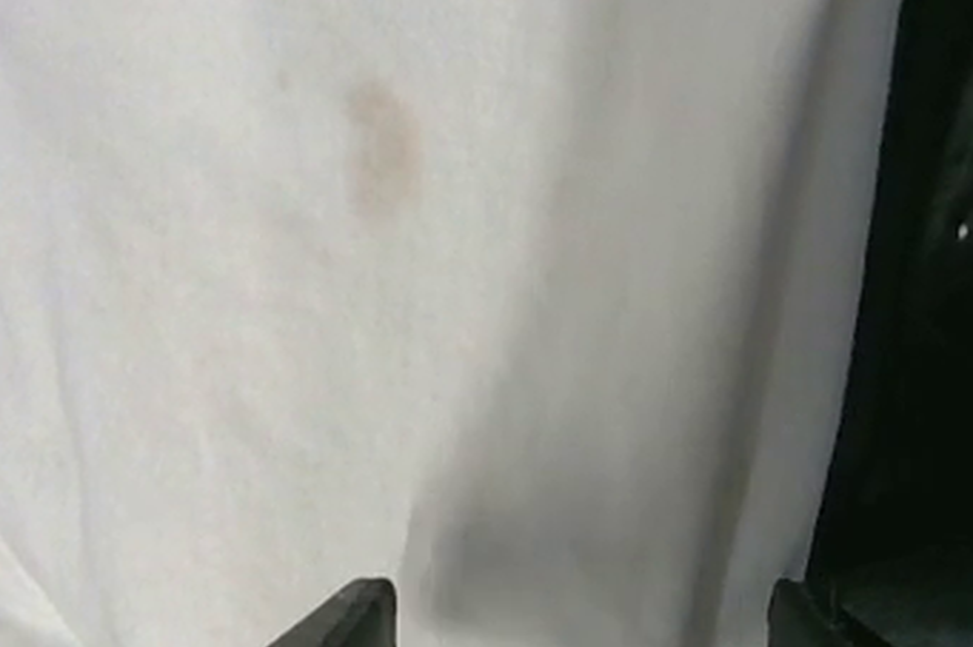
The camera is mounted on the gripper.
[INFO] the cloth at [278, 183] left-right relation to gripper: left
